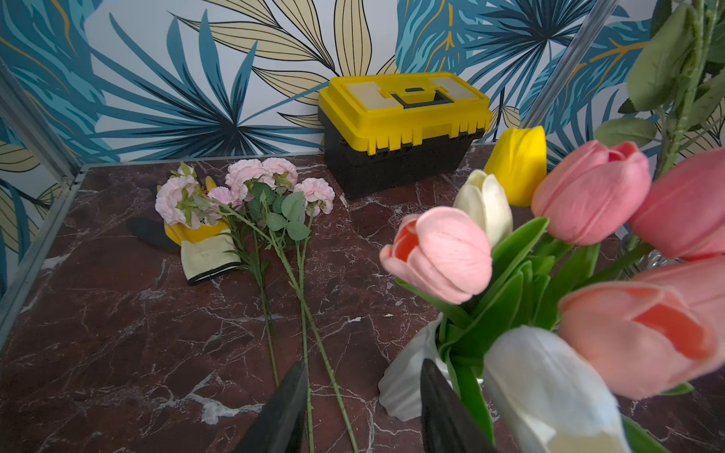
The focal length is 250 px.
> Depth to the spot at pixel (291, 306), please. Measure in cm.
38.4 centimeters
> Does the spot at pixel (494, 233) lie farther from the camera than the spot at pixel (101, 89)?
No
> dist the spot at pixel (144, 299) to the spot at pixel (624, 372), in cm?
48.1 centimeters
